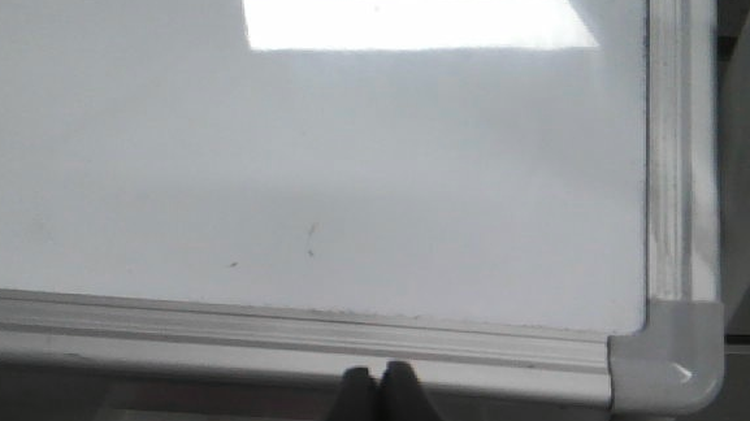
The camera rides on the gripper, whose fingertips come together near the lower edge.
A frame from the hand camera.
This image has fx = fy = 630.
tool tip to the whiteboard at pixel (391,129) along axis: 9.8 centimeters.
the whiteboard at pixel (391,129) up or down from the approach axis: Up.
